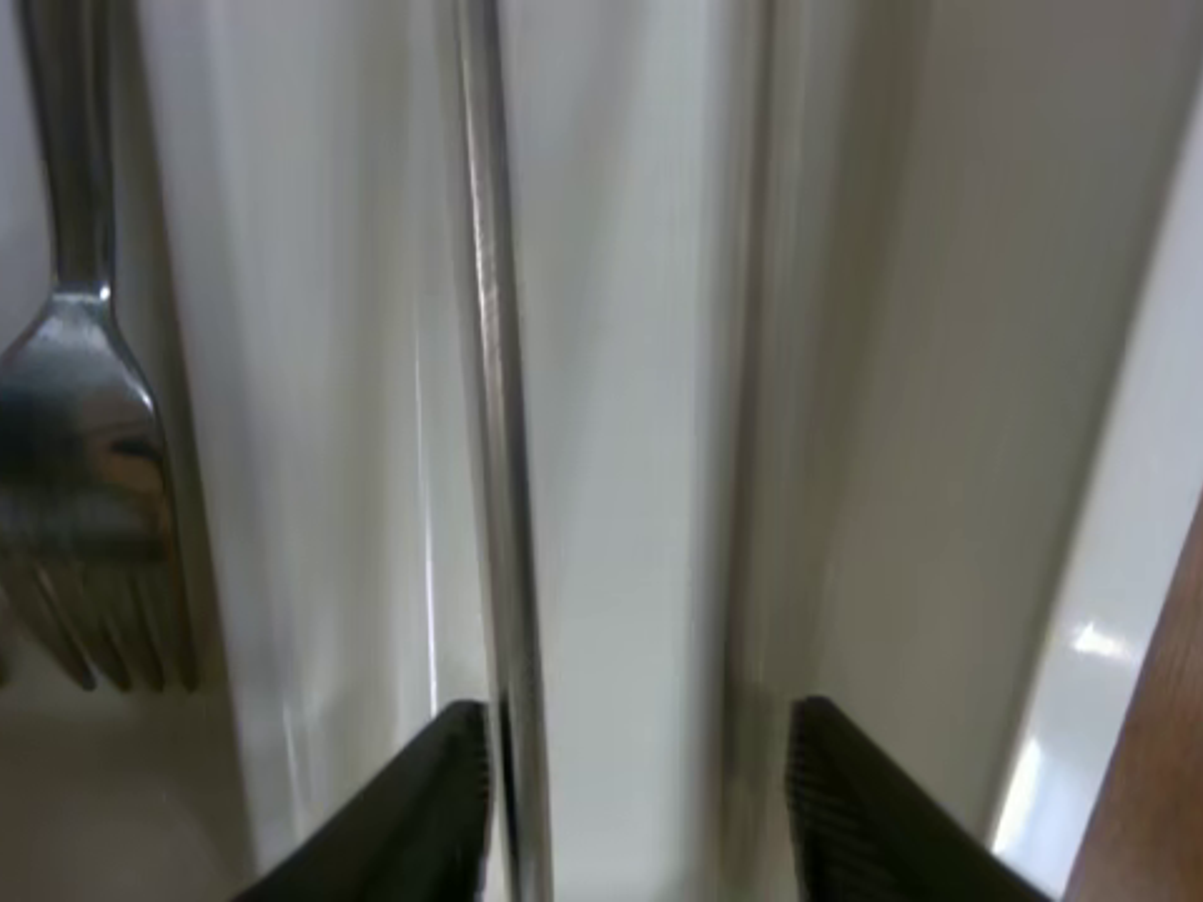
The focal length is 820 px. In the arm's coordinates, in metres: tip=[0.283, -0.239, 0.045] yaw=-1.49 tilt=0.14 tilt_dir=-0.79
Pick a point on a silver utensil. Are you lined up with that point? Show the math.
Silver utensil: pixel (73, 517)
Going straight down, the gripper lands at: (609, 543)
Gap right in the image ≈ -0.083 m
Gap up in the image ≈ 0.011 m
Image right, in the arm's axes = (cos(yaw), sin(yaw)) = (cos(-1.49), sin(-1.49)) = (0.081, -0.997)
Image up, in the arm's axes = (-sin(yaw), cos(yaw)) = (0.997, 0.081)
Move = gap right × image right + gap up × image up = -0.083 × (0.081, -0.997) + 0.011 × (0.997, 0.081) = (0.004, 0.084) m
Target = tip + move = (0.283, -0.239) + (0.004, 0.084) = (0.287, -0.155) m
Distance to move = √(0.004² + 0.084²) = 0.084 m
Lined up (within 0.02 m)? 0.084 ≥ 0.02, so no
